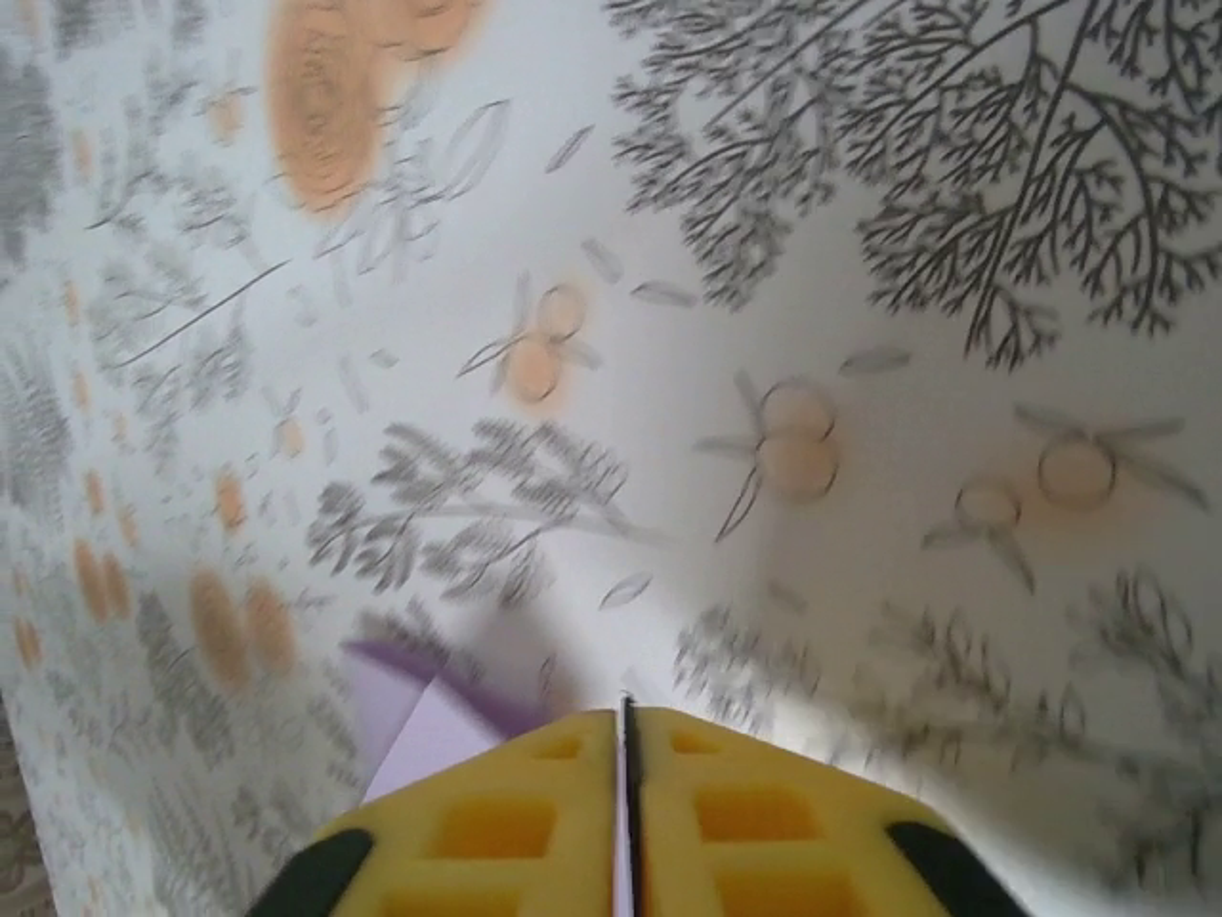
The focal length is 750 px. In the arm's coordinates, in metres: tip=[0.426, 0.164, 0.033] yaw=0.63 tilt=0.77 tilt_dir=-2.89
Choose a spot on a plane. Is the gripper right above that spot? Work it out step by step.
Plane: at (424, 734)
Going straight down, the gripper lands at: (715, 684)
Offset right in the image ≈ -0.075 m
Offset up in the image ≈ -0.036 m
Image right, in the arm's axes = (cos(yaw), sin(yaw)) = (cos(0.63), sin(0.63)) = (0.808, 0.589)
Image up, in the arm's axes = (-sin(yaw), cos(yaw)) = (-0.589, 0.808)
Move = offset right * image right + offset up * image up = -0.075 * (0.808, 0.589) + (-0.036) * (-0.589, 0.808) = (-0.039, -0.073) m
New position = tip + move = (0.426, 0.164) + (-0.039, -0.073) = (0.387, 0.091) m
Length of the move = sqrt((-0.039)^2 + (-0.073)^2) = 0.083 m
Lined up (within 0.02 m)? 0.083 >= 0.02, so no
